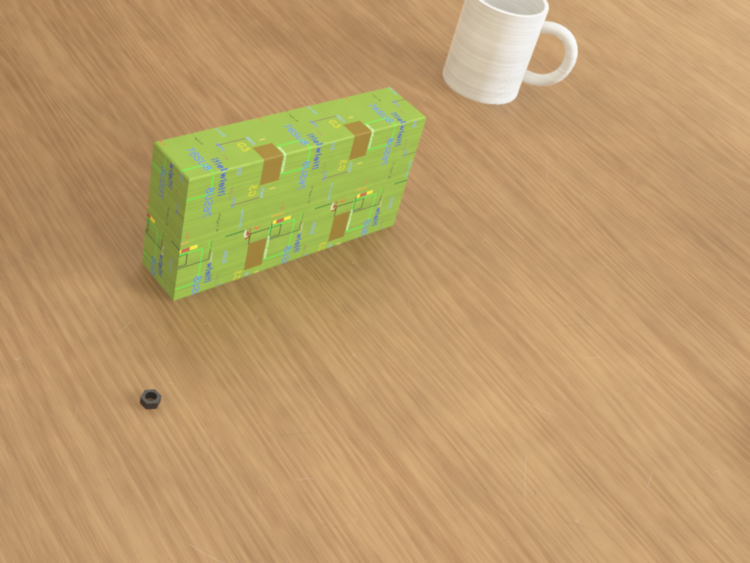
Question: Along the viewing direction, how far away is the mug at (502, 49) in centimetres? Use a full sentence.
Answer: The mug at (502, 49) sits 82 centimeters from the camera.

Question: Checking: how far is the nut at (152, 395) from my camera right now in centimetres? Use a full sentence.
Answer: From the viewpoint of this photo, the nut at (152, 395) is 53 centimeters away.

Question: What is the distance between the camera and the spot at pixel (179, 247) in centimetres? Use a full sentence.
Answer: Relative to the camera, the spot at pixel (179, 247) sits at a depth of 56 centimeters.

